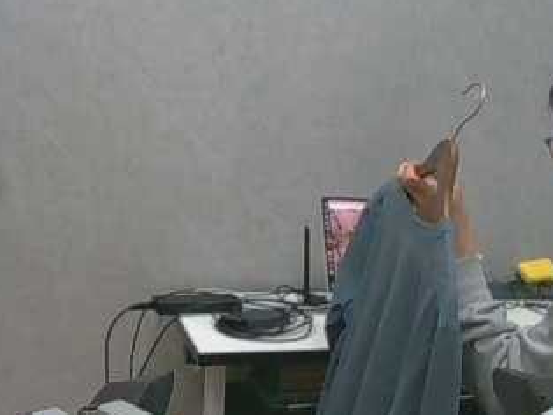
depth to pixel (51, 9) (meters):
1.60
straight-line distance pixel (409, 72) to pixel (51, 9) (meters):
0.91
point-to-point distance pixel (318, 57)–pixel (69, 194) (meters):
0.70
pixel (0, 152) depth (from camera) (meters):
1.59
